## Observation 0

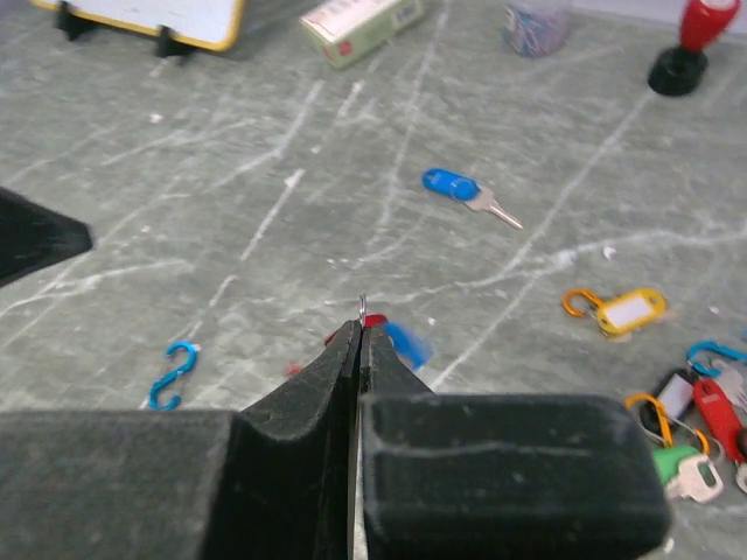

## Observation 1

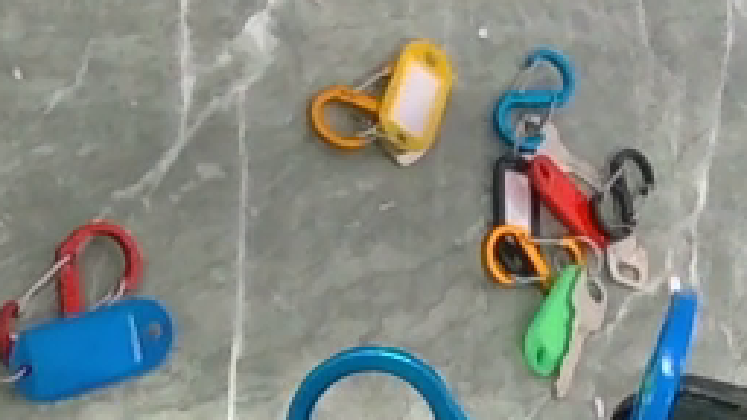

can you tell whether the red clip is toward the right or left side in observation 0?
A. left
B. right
B
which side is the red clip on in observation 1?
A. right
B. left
A
